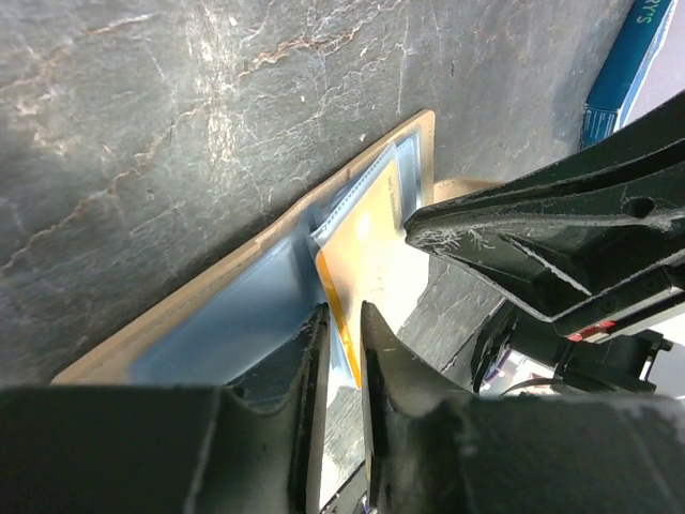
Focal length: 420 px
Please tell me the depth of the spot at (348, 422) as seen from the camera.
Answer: In camera coordinates, the spot at (348, 422) has a depth of 231 mm.
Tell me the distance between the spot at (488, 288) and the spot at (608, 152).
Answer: The real-world distance between the spot at (488, 288) and the spot at (608, 152) is approximately 241 mm.
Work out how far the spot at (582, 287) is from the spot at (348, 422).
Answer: From the spot at (582, 287) to the spot at (348, 422) it is 138 mm.
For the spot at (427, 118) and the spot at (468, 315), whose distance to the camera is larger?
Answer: Of the two, the spot at (427, 118) and the spot at (468, 315), the farther is the spot at (468, 315).
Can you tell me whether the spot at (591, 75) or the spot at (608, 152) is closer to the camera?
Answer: Comparing how far the spot at (591, 75) and the spot at (608, 152) are from the camera, the nearer is the spot at (608, 152).
